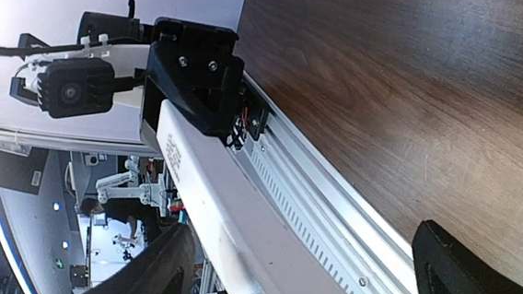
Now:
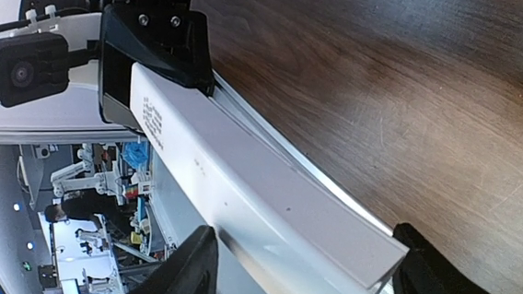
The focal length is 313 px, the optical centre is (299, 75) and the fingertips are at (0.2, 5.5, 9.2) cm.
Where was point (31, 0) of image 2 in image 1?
[88, 27]
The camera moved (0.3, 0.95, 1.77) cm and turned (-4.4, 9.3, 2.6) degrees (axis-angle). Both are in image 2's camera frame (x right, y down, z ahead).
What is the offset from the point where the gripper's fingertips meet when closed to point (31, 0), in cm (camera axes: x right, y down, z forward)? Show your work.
Same point in image 1: (88, 27)
Lens distortion: too large to triangulate
Depth by eye: about 17.6 cm
Right of the camera: about -20.8 cm
Down from the camera: about -5.8 cm
Offset = (right, down, depth) - fingertips = (-20.8, -5.8, 17.6) - (0.2, 5.5, 9.2) = (-21.0, -11.3, 8.4) cm
Between the fingers? no
